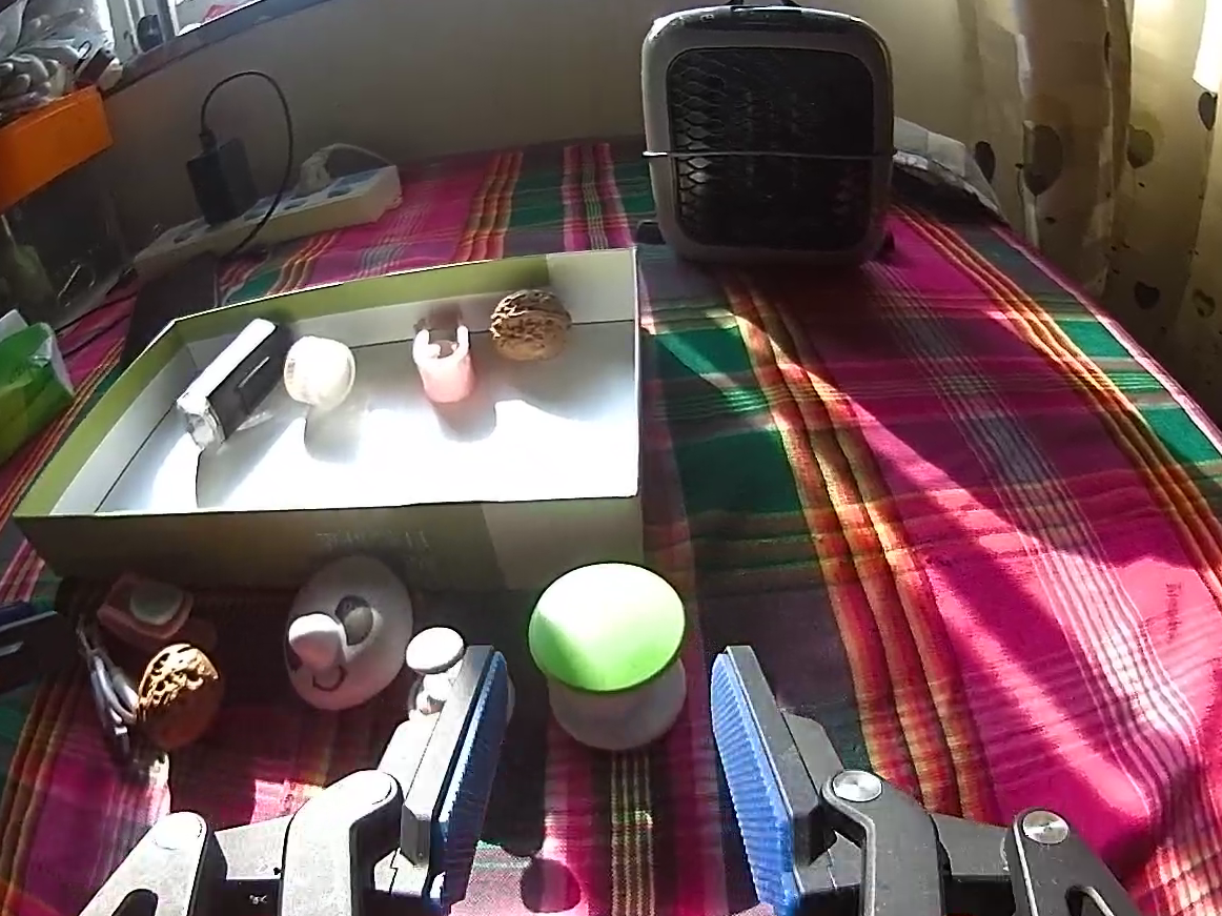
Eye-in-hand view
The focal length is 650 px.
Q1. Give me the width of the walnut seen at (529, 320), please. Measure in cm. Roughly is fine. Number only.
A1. 3

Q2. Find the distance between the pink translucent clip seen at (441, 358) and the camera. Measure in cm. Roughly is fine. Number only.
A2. 24

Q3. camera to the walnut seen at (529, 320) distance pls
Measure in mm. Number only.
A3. 243

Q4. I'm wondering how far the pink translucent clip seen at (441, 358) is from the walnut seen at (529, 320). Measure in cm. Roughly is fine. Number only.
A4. 4

